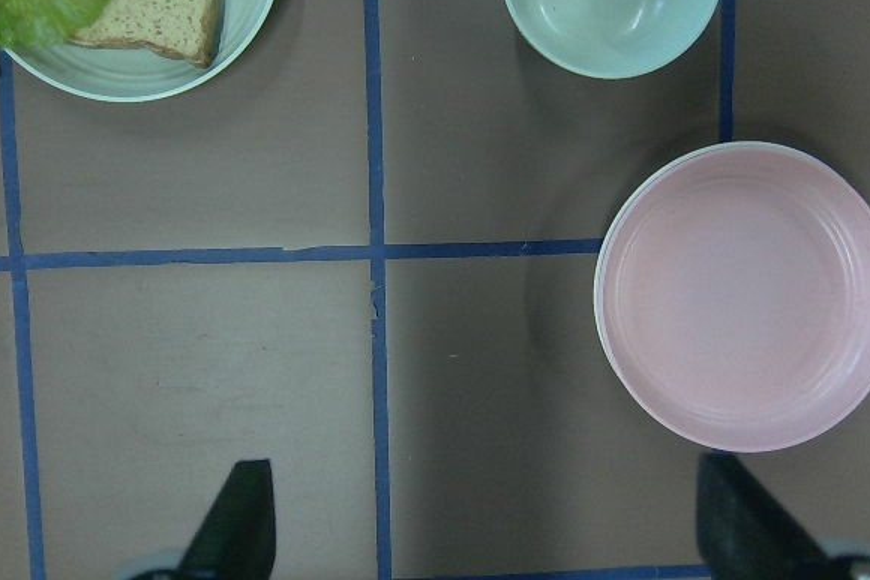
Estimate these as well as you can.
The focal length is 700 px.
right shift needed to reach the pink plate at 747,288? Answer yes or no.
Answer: yes
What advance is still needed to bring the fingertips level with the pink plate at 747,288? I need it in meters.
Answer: 0.326 meters
